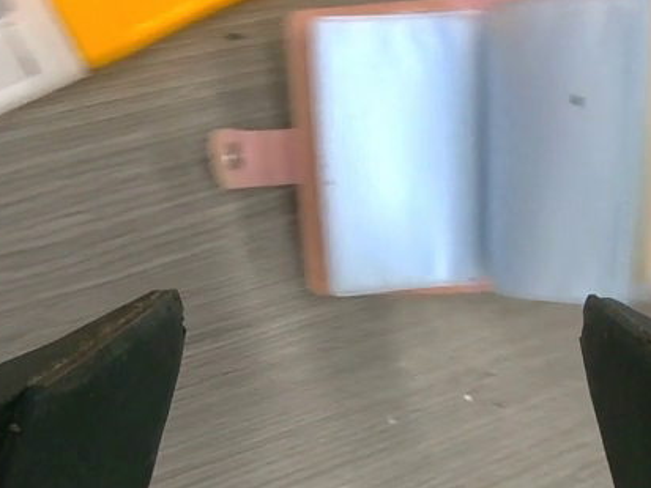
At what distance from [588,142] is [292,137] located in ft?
0.41

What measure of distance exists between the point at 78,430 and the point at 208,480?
171 mm

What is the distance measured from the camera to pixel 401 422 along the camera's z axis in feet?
0.91

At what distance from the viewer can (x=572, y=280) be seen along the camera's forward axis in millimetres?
210

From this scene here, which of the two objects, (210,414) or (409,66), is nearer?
(409,66)

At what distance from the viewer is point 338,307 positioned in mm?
280

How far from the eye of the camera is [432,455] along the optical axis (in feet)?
0.92

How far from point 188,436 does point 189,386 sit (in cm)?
1.9

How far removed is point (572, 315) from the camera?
297mm

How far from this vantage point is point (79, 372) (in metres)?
0.10

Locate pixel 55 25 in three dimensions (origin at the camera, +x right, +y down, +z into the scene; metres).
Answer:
(-0.088, -0.072, 0.232)

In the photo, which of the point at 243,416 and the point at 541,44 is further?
the point at 243,416

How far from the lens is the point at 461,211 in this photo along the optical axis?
232mm

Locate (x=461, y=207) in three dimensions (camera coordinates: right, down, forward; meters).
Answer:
(0.047, -0.013, 0.232)

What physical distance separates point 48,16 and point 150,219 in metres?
0.08

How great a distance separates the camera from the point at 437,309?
0.29 m

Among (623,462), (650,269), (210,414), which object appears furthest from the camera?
(210,414)

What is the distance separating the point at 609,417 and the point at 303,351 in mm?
161

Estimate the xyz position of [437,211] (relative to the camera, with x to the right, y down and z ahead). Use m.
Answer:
(0.039, -0.011, 0.230)

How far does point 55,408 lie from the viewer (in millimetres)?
99

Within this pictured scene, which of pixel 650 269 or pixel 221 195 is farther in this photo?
pixel 221 195

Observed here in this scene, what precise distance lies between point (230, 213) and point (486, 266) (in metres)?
0.10

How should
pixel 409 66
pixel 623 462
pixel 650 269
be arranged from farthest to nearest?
pixel 409 66
pixel 650 269
pixel 623 462
